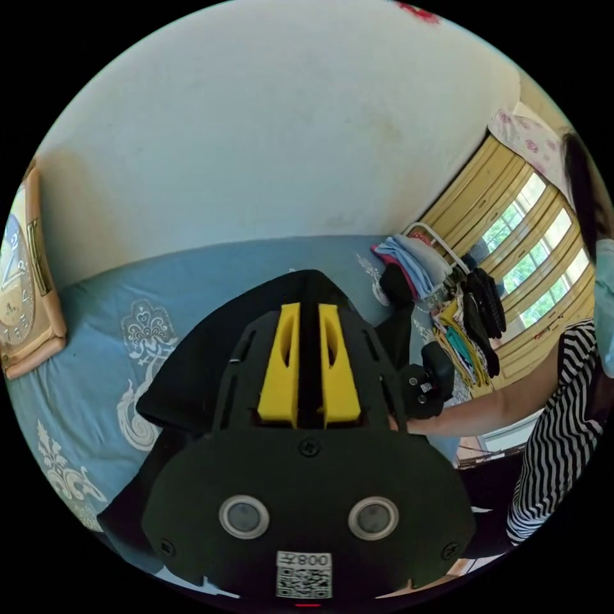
Question: Next, the distance between pixel (236, 210) and pixel (354, 279). [inches]
Answer: 17.6

Question: Find which of pixel (463, 271) and pixel (164, 345) lies farther from the camera.
Answer: pixel (463, 271)

Question: Next: depth of pixel (354, 279) minus depth of pixel (178, 261). [inches]
Answer: 10.8

Question: Compute the depth of pixel (236, 210) in camera coordinates. [inches]
Answer: 15.7

Question: Find which of pixel (412, 258) and pixel (179, 316) lies farther from the camera.
Answer: pixel (412, 258)

Question: What is the distance between pixel (412, 258) and pixel (178, 261), measured point to point in inches?
Answer: 34.9

Question: Distance of pixel (463, 271) relative to pixel (164, 345) in inches?
Answer: 74.2

